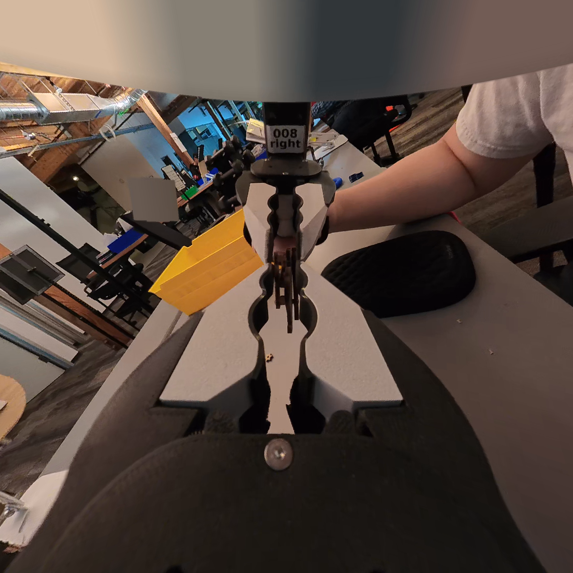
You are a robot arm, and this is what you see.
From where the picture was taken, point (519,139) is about 263 mm away.
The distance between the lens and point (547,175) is 544 mm.
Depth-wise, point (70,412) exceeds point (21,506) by 1951 mm.
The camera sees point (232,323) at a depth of 89 mm.
